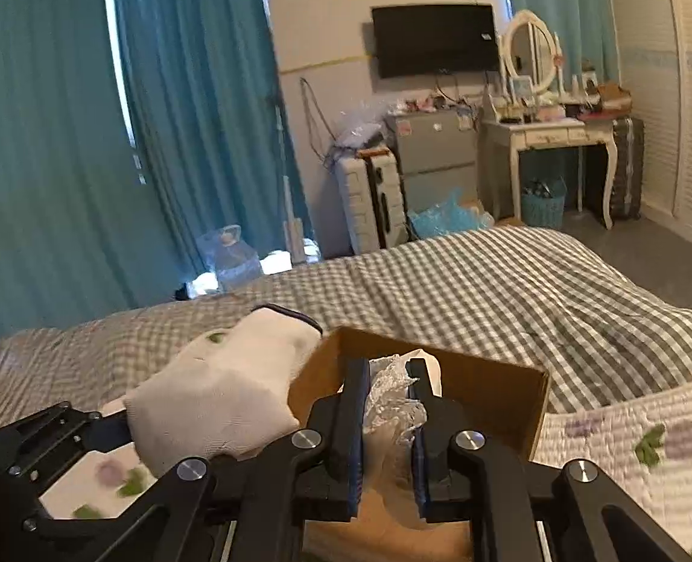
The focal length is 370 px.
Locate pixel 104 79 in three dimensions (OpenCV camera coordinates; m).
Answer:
(-1.352, -1.063, 1.490)

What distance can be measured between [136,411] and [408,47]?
2136 mm

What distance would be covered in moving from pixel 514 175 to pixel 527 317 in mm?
1580

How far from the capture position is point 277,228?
7.502ft

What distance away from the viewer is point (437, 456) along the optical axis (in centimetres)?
7.6

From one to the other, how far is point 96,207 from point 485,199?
6.749ft

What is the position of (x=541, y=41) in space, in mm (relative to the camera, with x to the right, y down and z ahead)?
(1158, -1472, 1696)

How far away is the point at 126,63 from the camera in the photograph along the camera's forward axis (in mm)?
1660

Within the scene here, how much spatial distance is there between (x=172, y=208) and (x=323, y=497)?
2366mm

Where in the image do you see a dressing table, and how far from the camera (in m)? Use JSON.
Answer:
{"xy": [549, 138], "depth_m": 1.663}

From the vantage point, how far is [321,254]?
7.720 feet

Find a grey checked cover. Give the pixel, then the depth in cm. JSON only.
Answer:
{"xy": [507, 289], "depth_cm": 52.8}

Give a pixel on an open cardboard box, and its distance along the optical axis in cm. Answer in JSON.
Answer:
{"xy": [483, 385], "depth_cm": 32.7}

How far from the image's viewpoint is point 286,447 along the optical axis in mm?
80

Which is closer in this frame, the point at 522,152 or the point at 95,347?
the point at 95,347

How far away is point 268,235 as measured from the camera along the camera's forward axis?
2.297m

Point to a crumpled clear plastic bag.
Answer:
[393,403]

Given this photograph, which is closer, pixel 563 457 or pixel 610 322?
pixel 563 457

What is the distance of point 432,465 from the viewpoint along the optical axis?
0.073 m

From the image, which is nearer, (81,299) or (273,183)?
(81,299)

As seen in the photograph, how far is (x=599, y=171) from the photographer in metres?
1.862
